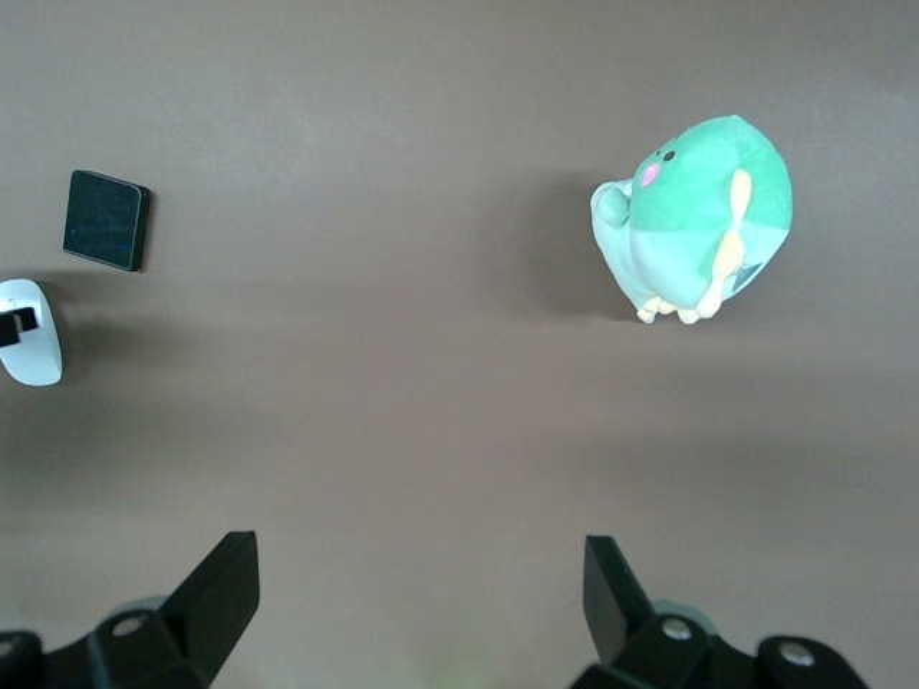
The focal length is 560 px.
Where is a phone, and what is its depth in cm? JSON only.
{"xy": [108, 220], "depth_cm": 54.1}
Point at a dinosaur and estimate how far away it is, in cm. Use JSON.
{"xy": [695, 217], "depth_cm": 34.8}
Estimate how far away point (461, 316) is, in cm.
54.8
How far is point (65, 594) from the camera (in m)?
0.641
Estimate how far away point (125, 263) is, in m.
0.548
